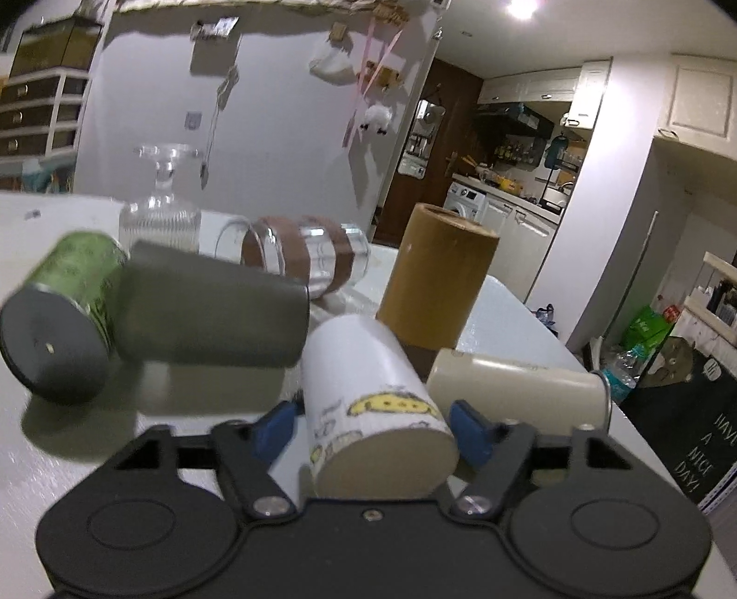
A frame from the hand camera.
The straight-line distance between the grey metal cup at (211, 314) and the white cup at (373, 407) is 0.100m.
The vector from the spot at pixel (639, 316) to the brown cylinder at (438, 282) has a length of 1.717m.
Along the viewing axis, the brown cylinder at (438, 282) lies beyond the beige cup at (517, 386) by 0.064m.
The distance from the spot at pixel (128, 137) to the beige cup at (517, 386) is 1.225m.
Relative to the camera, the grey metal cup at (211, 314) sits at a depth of 0.167m.
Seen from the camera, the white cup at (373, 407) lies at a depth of 0.122m.
